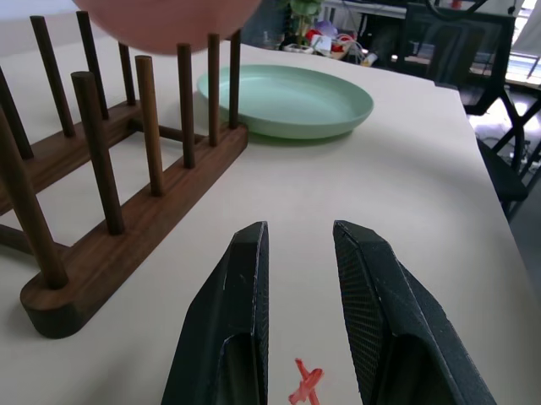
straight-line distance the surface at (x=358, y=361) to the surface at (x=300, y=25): 1.205 m.
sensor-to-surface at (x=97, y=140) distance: 0.146 m.
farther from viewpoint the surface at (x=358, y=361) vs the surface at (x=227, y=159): The surface at (x=227, y=159).
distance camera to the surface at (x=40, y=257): 0.138 m.
